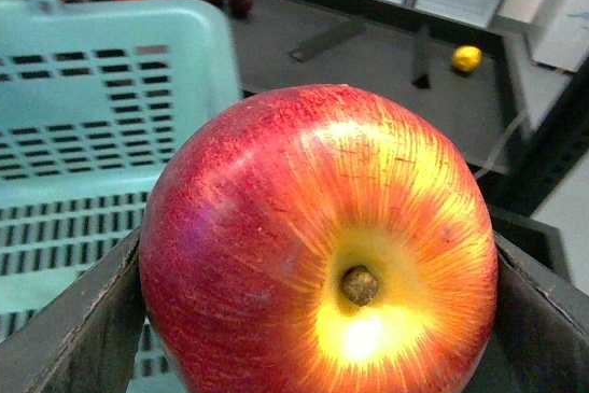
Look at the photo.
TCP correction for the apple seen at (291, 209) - Left: 0.6 cm, up: 2.6 cm.
